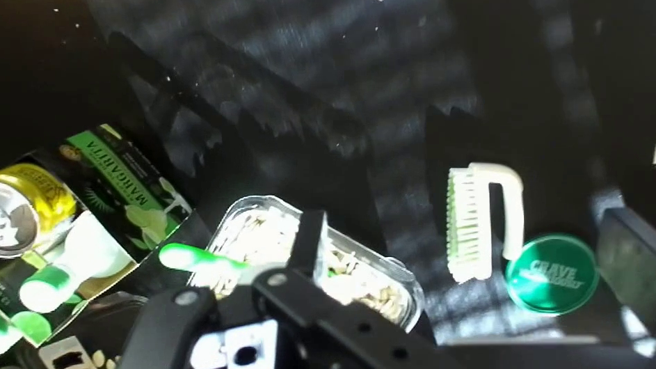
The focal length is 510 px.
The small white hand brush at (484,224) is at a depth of 429 millimetres.
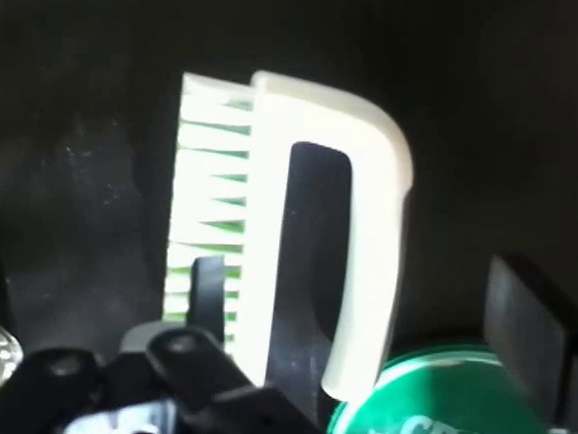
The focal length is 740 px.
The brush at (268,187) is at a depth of 189 millimetres.
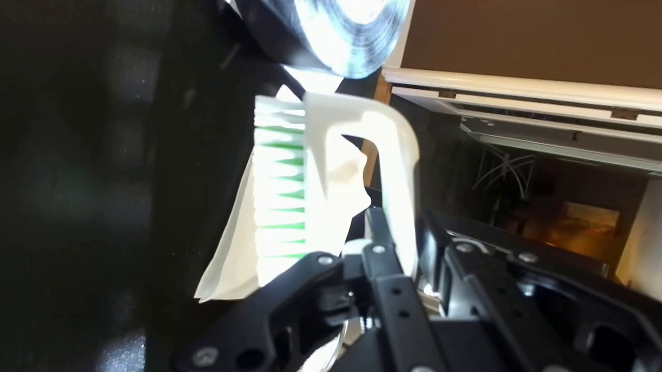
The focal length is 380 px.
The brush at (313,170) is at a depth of 153 millimetres.
